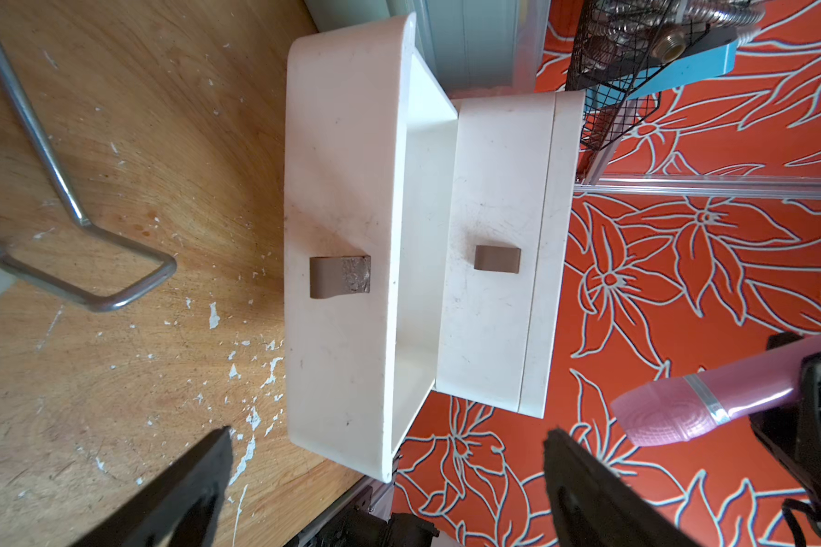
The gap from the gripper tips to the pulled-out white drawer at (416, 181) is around 9.4 in.
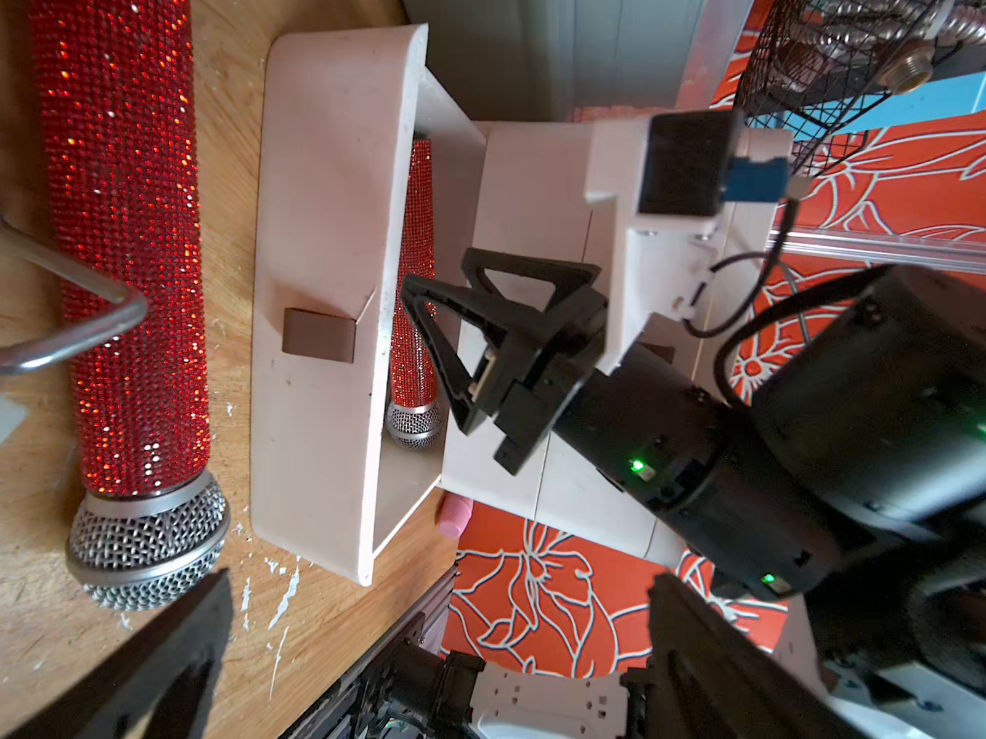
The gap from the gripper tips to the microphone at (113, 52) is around 6.4 in.
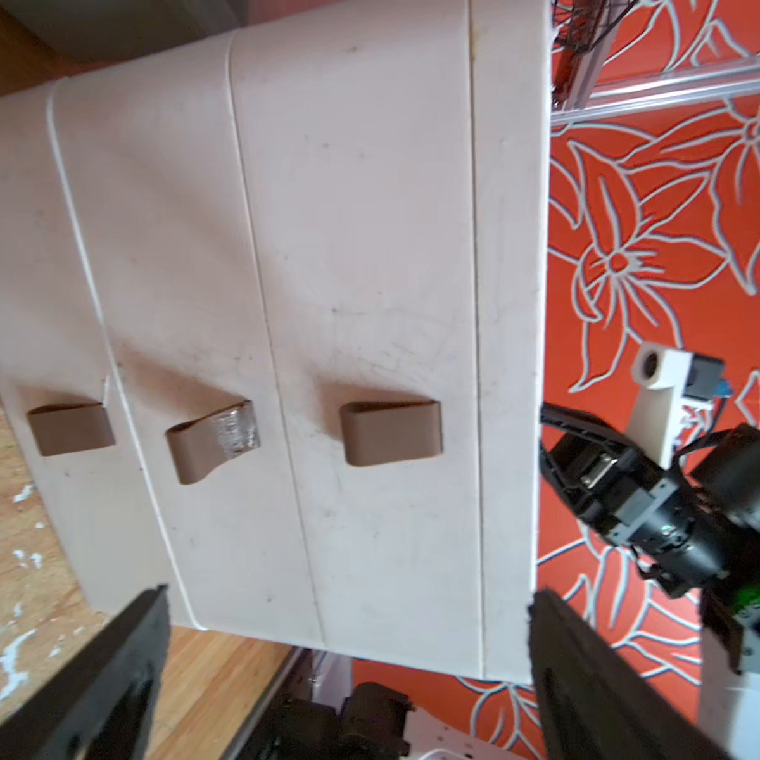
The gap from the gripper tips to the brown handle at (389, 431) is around 2.7 in.
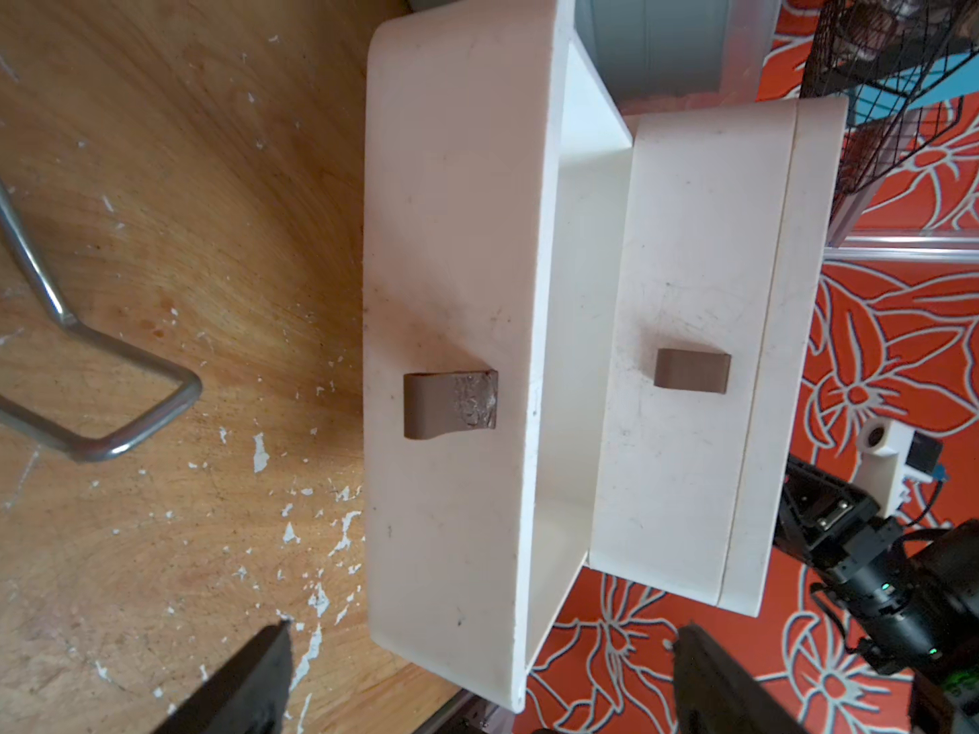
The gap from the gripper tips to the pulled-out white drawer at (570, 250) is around 9.0 in.
